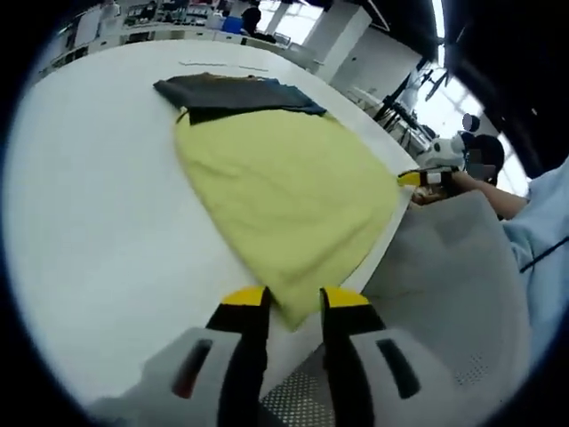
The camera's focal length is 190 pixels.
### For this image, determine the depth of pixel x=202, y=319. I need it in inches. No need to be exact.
4

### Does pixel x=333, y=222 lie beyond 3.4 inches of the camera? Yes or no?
yes

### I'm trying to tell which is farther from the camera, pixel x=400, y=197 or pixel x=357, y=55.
pixel x=357, y=55

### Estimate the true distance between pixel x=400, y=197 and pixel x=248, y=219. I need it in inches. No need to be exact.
12

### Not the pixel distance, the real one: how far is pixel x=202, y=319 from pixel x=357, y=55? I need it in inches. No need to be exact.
223

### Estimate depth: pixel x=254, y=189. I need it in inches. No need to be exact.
7

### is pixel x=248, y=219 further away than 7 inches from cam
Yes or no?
no

